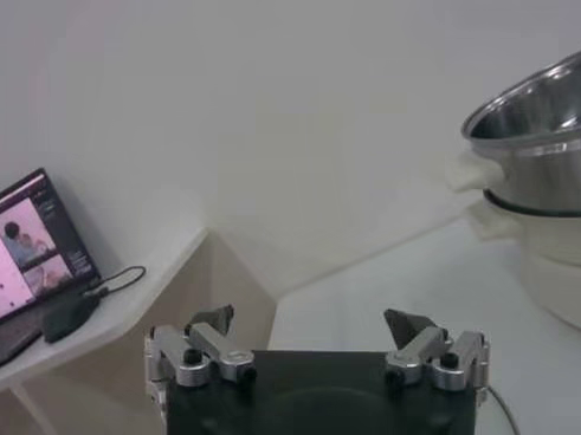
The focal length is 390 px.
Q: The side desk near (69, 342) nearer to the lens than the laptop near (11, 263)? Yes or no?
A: Yes.
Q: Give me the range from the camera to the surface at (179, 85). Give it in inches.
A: I'd estimate 28.0 inches.
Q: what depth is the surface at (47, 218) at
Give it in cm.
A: I'd estimate 78.9 centimetres.
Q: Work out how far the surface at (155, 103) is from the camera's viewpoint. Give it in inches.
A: Depth: 28.6 inches.
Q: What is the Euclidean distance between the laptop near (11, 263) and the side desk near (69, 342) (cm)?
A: Approximately 43.7 centimetres.
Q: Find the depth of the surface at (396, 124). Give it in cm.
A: 68.7 centimetres or so.
